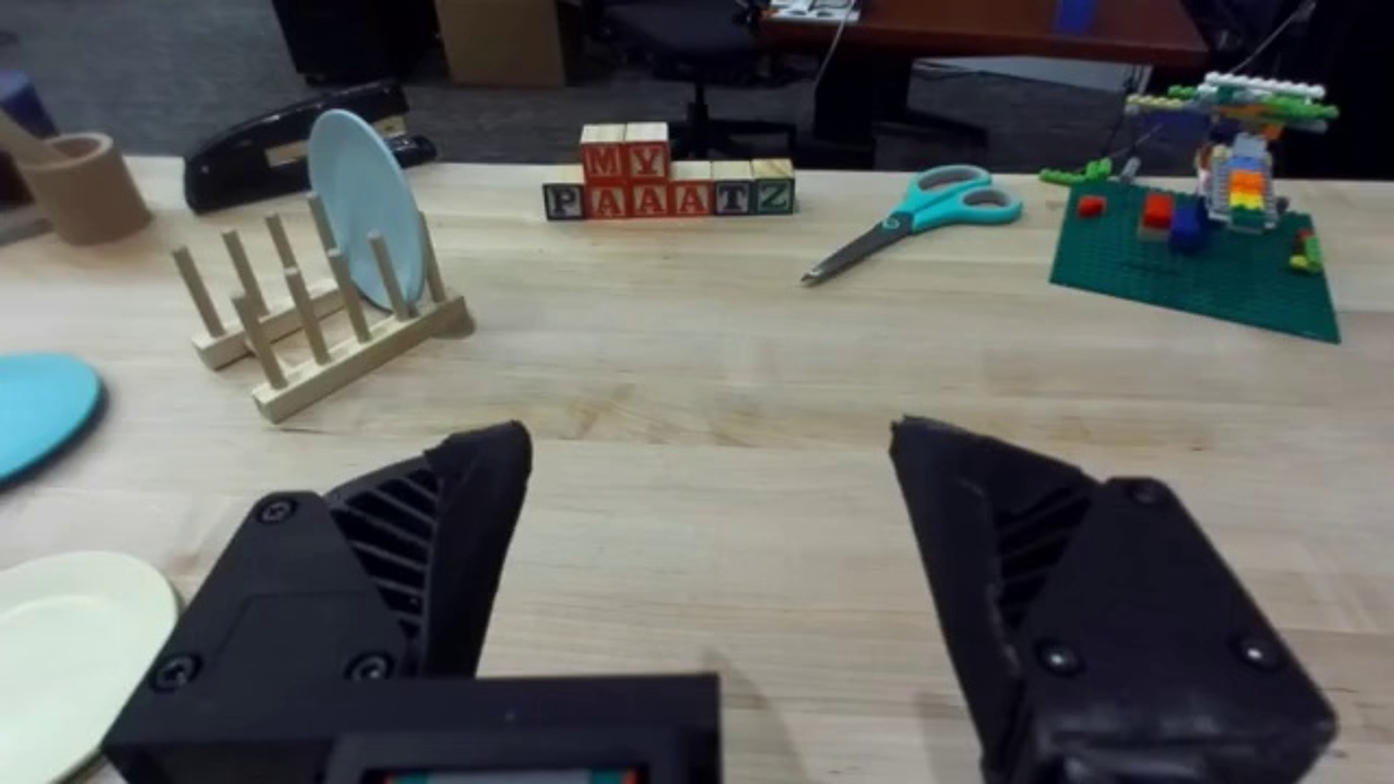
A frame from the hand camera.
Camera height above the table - 28.5 centimeters
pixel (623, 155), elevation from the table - 4.9 centimeters
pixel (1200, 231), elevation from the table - 2.2 centimeters
